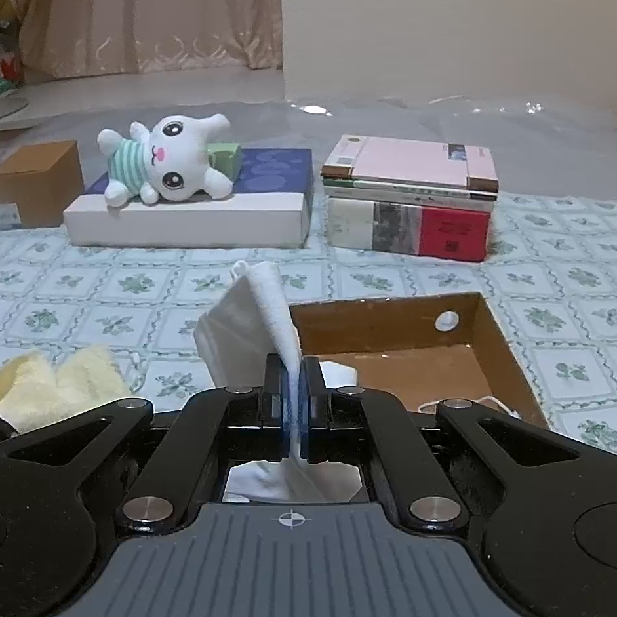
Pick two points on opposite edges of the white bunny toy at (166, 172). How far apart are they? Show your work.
Physical size ≈ 11.6 cm
Edge pixels: (162, 119), (169, 201)
Apparent size = √((169 − 162)² + (201 − 119)²) = 82 px
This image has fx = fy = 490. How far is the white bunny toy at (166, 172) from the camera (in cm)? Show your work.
Depth = focal length × physical size / apparent size = 490 × 11.6 / 82 = 69.3 cm
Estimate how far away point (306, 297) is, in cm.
56.6
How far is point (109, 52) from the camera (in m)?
2.078
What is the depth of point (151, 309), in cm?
55.6
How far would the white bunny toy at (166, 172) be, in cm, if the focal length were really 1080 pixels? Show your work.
Depth = focal length × physical size / apparent size = 1080 × 11.6 / 82 = 152.8 cm
